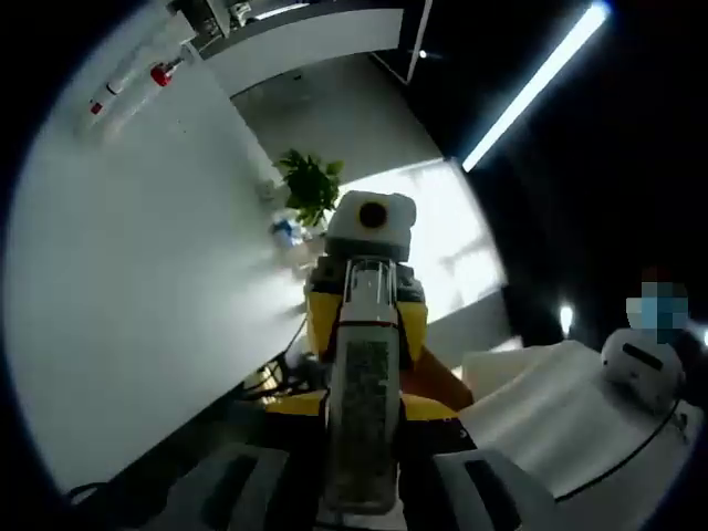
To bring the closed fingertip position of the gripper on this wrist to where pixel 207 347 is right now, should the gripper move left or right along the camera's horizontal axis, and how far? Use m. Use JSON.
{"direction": "left", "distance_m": 0.242}

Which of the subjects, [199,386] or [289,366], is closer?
[199,386]

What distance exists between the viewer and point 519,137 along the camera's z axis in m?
1.508

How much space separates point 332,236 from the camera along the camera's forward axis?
0.636 ft

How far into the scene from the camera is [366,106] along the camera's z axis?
7.461 feet

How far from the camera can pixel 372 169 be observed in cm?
234.6

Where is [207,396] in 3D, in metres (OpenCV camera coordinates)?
(-0.220, 0.151, 0.248)

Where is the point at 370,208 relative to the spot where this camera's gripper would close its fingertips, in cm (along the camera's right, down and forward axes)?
(0.7, -11.9, 6.8)

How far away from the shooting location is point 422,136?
236.6cm

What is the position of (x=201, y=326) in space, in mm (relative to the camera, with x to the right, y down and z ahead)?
(-257, 60, 302)

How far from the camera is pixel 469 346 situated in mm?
2495

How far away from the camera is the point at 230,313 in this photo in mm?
402

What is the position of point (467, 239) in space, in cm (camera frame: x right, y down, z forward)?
(117.3, -56.6, 245.7)

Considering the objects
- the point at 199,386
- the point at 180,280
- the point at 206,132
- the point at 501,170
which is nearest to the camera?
the point at 199,386

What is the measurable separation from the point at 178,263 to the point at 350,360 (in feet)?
1.159

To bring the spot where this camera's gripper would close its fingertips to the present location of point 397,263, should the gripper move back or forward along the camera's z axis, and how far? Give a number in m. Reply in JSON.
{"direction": "forward", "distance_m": 0.080}

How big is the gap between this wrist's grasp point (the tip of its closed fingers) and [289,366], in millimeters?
1156

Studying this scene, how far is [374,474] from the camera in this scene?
0.069 metres

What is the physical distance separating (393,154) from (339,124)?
755 mm

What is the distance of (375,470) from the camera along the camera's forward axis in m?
0.070

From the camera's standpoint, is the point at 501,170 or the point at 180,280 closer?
the point at 180,280

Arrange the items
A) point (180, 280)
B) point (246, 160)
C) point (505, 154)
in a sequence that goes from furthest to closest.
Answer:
point (505, 154) → point (246, 160) → point (180, 280)

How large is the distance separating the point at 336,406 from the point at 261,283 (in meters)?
0.597

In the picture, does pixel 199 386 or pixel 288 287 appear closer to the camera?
pixel 199 386

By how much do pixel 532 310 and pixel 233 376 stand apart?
10.200 feet

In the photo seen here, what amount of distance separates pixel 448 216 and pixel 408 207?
2519mm

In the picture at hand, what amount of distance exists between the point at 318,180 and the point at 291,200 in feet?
0.490
